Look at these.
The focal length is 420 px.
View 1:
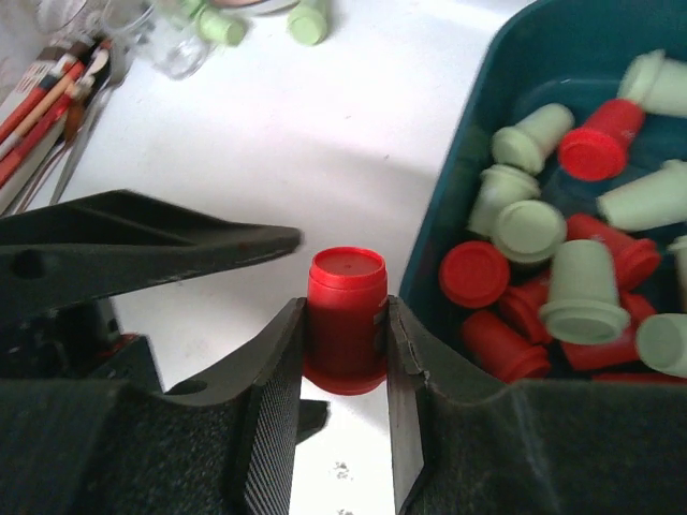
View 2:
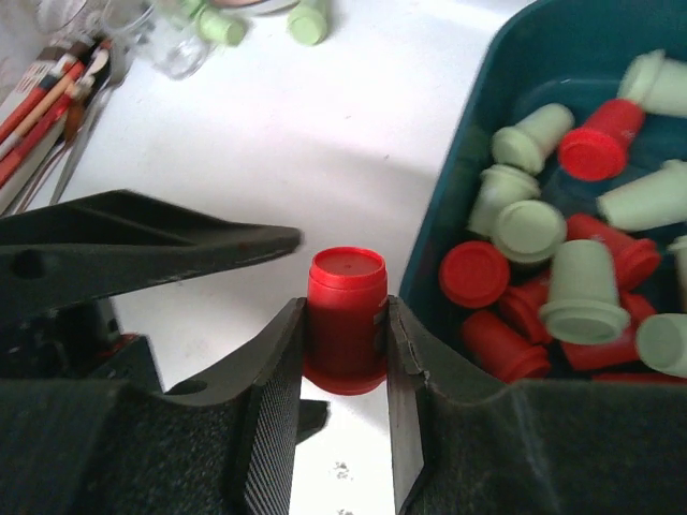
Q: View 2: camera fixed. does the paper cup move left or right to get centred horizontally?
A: Left.
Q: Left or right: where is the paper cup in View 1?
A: Right.
